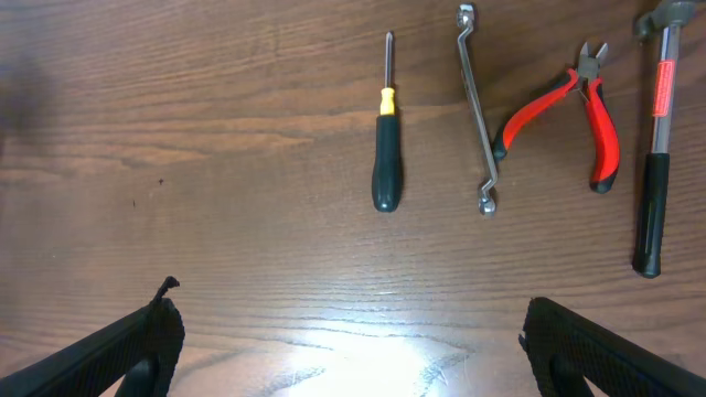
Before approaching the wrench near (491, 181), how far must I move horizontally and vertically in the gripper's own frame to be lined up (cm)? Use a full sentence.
The alignment correction needed for the wrench near (491, 181) in the end effector's frame is 10.5 cm right and 2.9 cm down.
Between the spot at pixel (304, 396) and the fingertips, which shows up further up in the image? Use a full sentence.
In the image, the fingertips appear further up.
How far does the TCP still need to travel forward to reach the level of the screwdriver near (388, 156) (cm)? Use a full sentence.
Counting only the direction the gripper points, the screwdriver near (388, 156) is ahead of the jaw tips by 19.5 cm.
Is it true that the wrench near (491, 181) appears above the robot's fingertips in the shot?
Yes.
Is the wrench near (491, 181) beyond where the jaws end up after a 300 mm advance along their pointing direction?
No.
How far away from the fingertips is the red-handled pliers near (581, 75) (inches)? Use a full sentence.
Right now, the red-handled pliers near (581, 75) is 10.2 in from the gripper tips.
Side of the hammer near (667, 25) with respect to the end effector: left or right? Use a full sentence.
Compared with the jaws, the hammer near (667, 25) is off to the right.
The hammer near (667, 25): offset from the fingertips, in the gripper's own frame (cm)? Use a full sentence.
The TCP reaches the hammer near (667, 25) after a tool-frame translation of 20.0 cm right, 7.6 cm up and 17.9 cm forward.
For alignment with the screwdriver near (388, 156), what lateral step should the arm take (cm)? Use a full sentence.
The lateral move that lines the hand up with the screwdriver near (388, 156) is 2.9 cm right.
